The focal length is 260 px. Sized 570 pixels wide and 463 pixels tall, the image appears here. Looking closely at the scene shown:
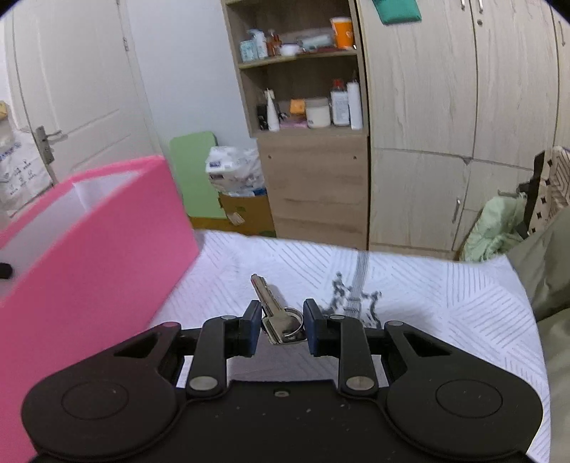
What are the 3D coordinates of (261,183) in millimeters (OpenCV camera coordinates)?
(-104, -342, 1349)

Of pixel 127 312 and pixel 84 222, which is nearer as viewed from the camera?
pixel 84 222

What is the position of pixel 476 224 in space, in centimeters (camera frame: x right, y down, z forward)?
(73.3, -9.2, 79.2)

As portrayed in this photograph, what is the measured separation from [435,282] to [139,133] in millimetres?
1786

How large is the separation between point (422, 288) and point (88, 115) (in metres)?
1.647

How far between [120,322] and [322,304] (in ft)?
0.525

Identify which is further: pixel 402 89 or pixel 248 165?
pixel 248 165

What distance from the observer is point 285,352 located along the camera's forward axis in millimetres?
174

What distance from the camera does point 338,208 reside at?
3.660 feet

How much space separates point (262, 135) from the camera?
1031 mm

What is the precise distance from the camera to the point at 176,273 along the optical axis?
23.5cm

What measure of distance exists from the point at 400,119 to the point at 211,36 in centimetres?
111.0

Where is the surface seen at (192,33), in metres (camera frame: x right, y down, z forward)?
(-0.500, -1.218, 1.060)

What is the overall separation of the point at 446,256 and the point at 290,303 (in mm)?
1098

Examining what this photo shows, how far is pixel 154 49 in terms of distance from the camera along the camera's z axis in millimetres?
1162

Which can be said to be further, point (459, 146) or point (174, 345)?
point (459, 146)

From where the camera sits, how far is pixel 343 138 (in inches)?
35.82

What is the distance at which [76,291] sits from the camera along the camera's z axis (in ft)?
0.435

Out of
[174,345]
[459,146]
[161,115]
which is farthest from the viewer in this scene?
[161,115]

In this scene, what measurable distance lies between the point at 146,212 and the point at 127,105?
1.630 m

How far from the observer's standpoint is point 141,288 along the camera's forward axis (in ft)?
0.633

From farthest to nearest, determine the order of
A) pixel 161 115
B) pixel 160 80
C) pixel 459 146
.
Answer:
1. pixel 161 115
2. pixel 160 80
3. pixel 459 146

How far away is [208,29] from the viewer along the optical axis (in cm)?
103.0
